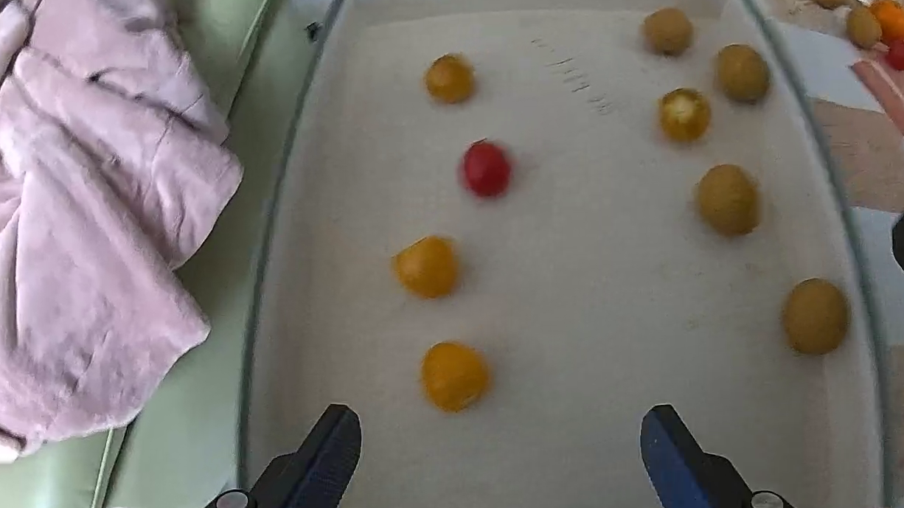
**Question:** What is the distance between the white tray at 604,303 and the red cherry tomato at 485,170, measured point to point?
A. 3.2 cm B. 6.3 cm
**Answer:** B. 6.3 cm

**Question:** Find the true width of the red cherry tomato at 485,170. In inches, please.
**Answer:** 0.7 in

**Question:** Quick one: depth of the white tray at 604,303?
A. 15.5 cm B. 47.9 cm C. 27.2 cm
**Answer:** A. 15.5 cm

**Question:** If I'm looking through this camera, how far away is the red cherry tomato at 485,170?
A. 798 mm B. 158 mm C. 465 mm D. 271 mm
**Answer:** B. 158 mm

